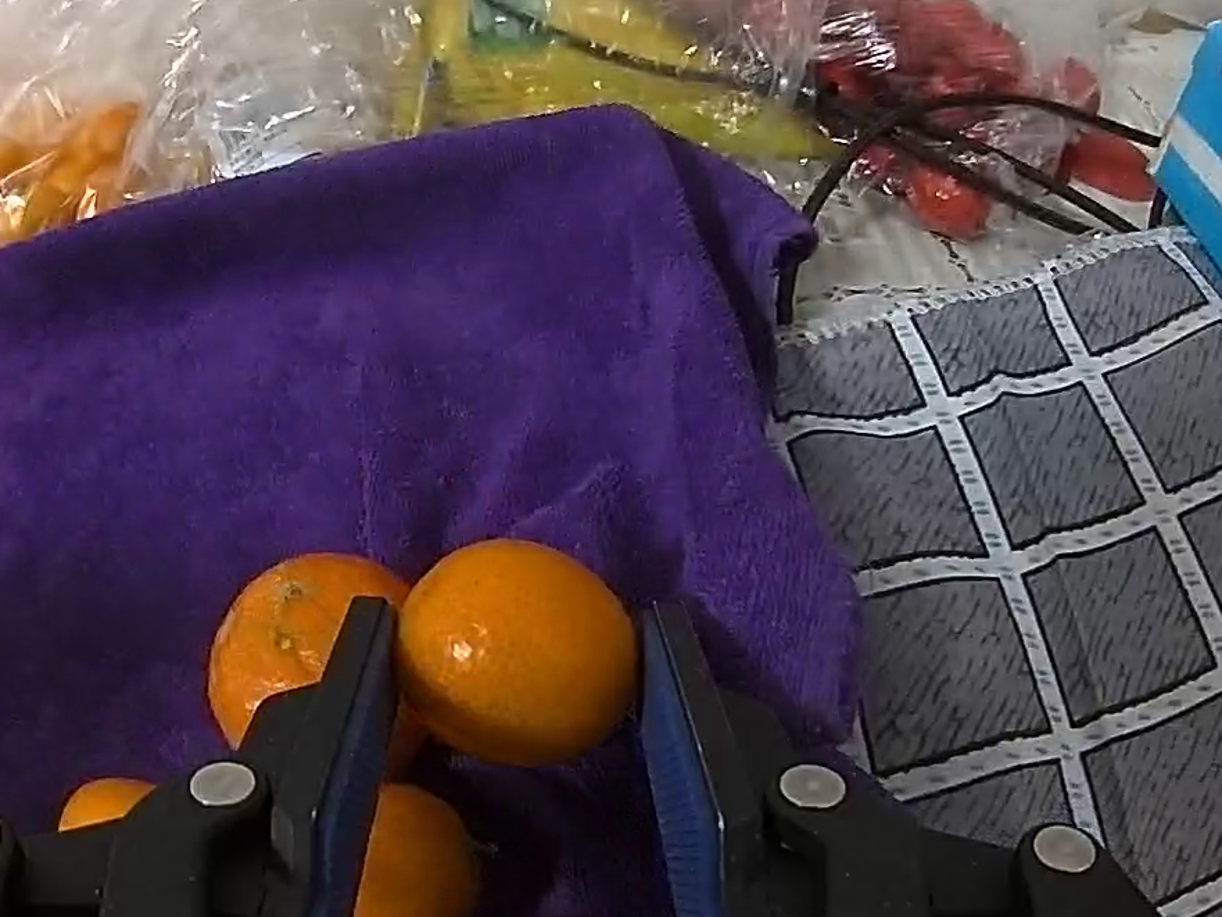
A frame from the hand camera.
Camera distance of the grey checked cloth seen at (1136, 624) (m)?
0.13 m.
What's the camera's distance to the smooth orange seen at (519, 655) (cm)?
10 cm.
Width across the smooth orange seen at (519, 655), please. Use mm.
31 mm.
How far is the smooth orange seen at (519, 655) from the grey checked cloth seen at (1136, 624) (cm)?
12 cm.
